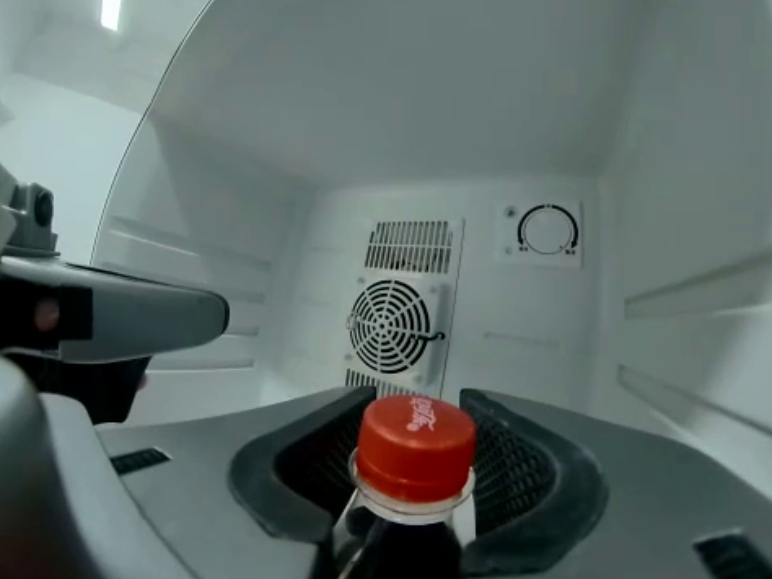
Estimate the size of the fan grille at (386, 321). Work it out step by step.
True size ≈ 8.7 cm
Opposite edges: (369, 286), (410, 368)
Size in pixels = √((410 - 369)² + (368 - 286)²) = 92 px
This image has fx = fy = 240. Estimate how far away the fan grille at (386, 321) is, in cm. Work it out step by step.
Depth = focal length · true size / size in pixels = 240 · 8.7 / 92 = 22.7 cm
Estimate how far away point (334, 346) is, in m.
0.247
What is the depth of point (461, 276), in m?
0.209
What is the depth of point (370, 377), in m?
0.221
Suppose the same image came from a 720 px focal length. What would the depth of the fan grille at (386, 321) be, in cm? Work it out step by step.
Depth = focal length · true size / size in pixels = 720 · 8.7 / 92 = 68.1 cm
